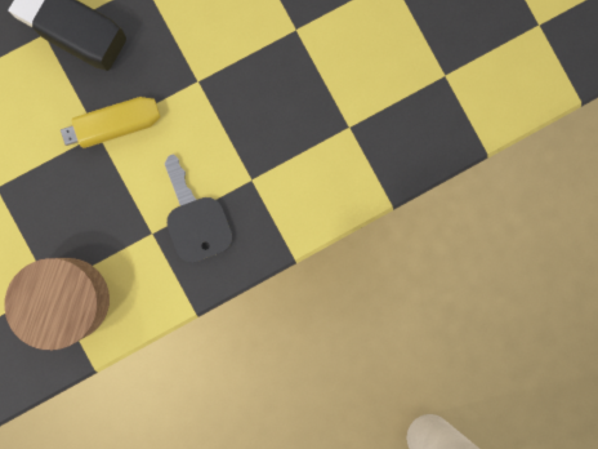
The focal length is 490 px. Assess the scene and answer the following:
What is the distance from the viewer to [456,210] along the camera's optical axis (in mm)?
986

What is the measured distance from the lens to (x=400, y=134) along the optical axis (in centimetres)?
24.6

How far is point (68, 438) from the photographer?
0.874 meters

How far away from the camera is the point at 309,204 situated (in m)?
0.239

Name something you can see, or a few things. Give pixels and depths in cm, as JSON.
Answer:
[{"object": "plug", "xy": [111, 121], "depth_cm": 22.3}, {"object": "key", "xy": [195, 219], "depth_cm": 22.9}, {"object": "cylinder", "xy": [56, 302], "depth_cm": 20.3}]

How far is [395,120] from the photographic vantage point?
24.6cm

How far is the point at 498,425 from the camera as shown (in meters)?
0.970

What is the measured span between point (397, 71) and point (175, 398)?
0.819 metres

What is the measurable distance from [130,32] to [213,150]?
0.069 meters

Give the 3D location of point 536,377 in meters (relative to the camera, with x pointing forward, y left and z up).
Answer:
(0.985, -0.462, -0.299)

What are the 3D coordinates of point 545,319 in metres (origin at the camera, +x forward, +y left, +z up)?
(0.994, -0.482, -0.187)

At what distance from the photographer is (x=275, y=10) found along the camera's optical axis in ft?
0.797

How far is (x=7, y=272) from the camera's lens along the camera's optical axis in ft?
0.723
